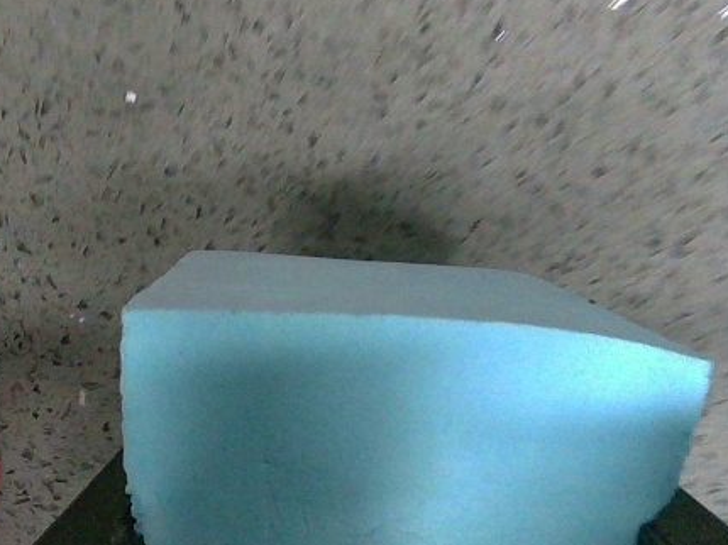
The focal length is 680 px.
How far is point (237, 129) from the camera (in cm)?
14.1
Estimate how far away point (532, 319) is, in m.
0.073
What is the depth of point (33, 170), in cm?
14.0
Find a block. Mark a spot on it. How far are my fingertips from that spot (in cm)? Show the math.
Where the fingertips would meet: pixel (368, 418), depth ≈ 10.2 cm
Block: pixel (397, 467), depth ≈ 7.0 cm
Ahead = object depth − fingertip depth = 7.0 − 10.2 = -3.2 cm
Right of the fingertips ≈ 0.0 cm
Down from the fingertips ≈ -0.1 cm
Total distance = √(ahead² + right² + down²) = √((-3.2)² + 0.0² + (-0.1)²) = 3.2 cm
